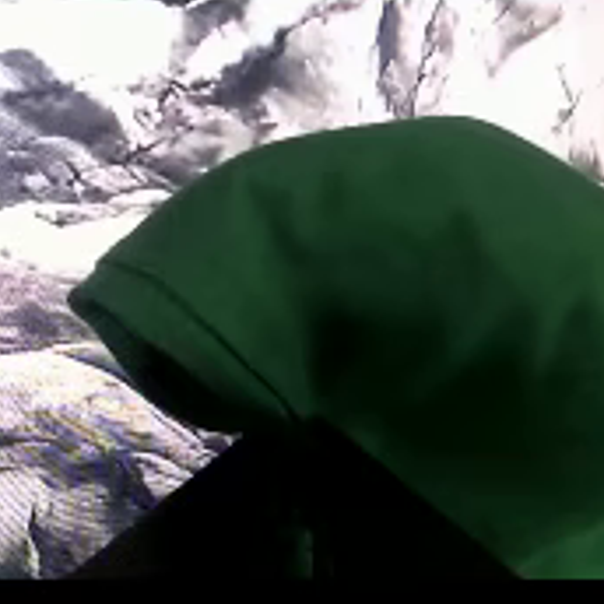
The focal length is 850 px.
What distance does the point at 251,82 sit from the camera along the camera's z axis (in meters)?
0.19

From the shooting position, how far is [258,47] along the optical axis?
0.19 metres

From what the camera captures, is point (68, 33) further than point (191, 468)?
No

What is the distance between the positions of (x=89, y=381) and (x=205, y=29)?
0.265 ft

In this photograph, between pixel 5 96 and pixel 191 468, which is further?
pixel 191 468

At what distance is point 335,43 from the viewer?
199 mm

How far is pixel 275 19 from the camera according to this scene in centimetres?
18.8

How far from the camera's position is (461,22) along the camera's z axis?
0.22 meters

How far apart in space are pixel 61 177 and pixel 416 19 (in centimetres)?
9.7

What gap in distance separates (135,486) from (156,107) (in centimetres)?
8.9

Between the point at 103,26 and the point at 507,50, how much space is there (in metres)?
0.11

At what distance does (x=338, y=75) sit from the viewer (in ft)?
0.66

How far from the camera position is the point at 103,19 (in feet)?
0.55

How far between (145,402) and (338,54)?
0.09 m

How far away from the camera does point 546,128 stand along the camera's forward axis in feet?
0.81

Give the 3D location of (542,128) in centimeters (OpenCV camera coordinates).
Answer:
(6.9, -5.0, 24.5)

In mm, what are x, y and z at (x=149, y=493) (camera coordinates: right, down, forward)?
(-37, 46, 203)

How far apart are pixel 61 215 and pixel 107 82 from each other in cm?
2.9

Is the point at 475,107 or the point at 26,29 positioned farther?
the point at 475,107

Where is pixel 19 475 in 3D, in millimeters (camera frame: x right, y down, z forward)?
(-62, 38, 184)

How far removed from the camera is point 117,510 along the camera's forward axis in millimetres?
199
